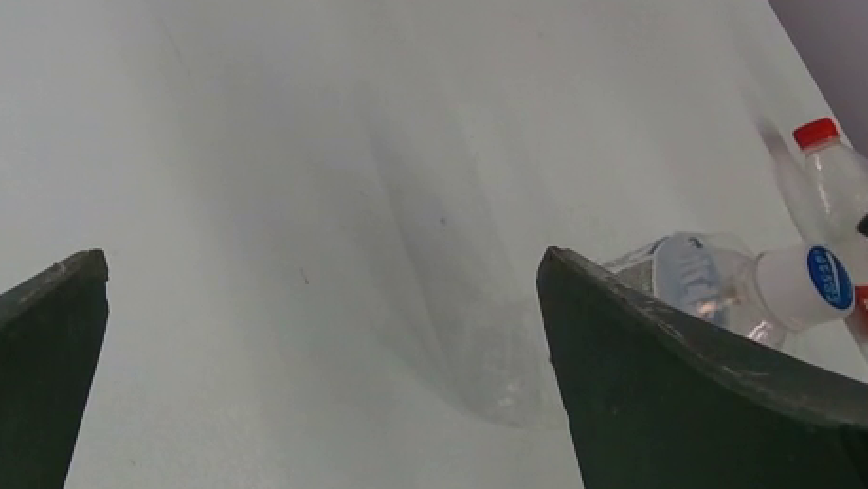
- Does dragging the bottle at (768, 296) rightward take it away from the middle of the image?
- Yes.
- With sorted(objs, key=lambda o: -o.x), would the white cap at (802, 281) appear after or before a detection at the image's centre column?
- Before.
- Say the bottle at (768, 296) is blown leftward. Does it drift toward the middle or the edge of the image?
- The middle.
